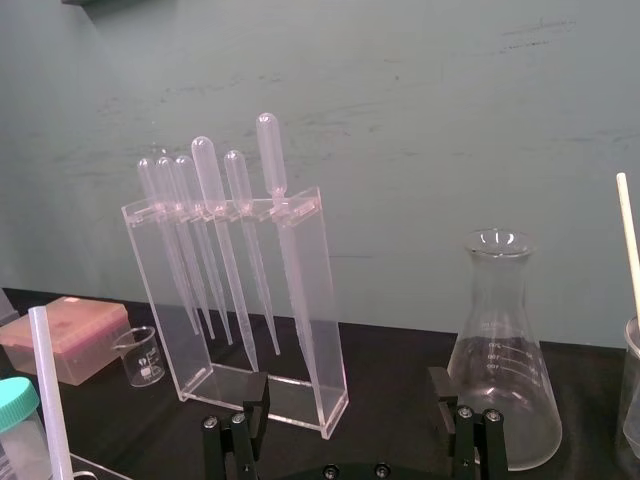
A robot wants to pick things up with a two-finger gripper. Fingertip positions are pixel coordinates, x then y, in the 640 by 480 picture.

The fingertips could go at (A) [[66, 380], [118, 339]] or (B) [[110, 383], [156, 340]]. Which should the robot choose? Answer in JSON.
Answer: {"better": "B", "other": "misses"}

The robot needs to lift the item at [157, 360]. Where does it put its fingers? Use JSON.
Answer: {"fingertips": [[111, 375], [173, 349]]}

